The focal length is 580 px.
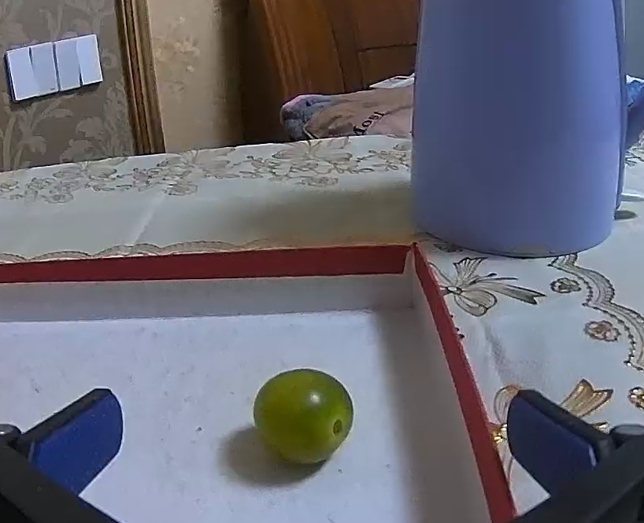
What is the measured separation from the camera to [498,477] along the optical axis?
15.1 cm

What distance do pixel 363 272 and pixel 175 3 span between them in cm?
100.4

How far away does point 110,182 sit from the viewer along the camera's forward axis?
0.543m

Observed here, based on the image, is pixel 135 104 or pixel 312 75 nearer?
pixel 135 104

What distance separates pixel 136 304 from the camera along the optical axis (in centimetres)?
29.8

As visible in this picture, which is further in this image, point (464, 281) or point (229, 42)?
point (229, 42)

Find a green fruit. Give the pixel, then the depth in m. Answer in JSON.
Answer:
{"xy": [302, 416], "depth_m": 0.191}

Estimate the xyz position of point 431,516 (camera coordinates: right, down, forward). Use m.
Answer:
(0.036, 0.083, 0.176)

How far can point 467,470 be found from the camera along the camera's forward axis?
0.586 ft

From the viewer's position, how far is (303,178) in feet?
1.677

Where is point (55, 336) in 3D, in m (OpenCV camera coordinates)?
(-0.141, 0.040, 0.287)

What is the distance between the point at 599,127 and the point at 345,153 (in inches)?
11.20

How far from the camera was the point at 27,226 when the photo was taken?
443mm

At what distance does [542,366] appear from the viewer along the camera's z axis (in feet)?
0.806

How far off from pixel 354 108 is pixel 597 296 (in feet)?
2.896

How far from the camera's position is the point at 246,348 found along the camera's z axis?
27.0 centimetres

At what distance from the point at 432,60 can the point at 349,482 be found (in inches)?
10.55

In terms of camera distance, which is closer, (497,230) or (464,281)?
(464,281)

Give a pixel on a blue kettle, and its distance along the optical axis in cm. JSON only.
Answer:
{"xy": [520, 67], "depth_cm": 31.7}
